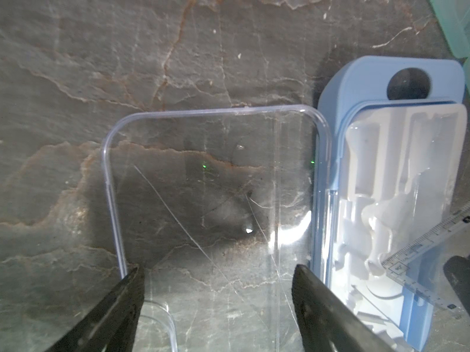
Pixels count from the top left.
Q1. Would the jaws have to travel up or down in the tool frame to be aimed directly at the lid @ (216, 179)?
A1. up

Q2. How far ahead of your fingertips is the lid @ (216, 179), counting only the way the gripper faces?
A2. 2.5 cm

